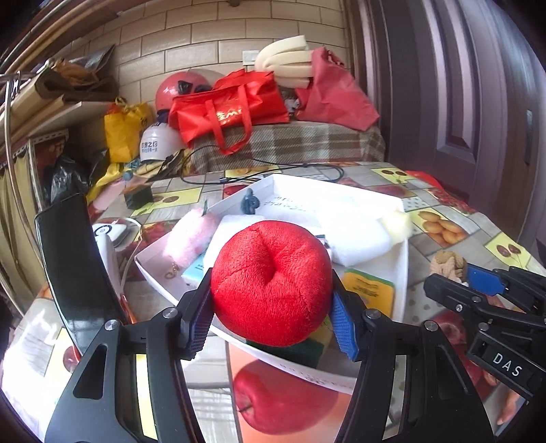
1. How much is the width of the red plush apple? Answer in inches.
~2.2 in
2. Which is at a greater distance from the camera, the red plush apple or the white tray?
the white tray
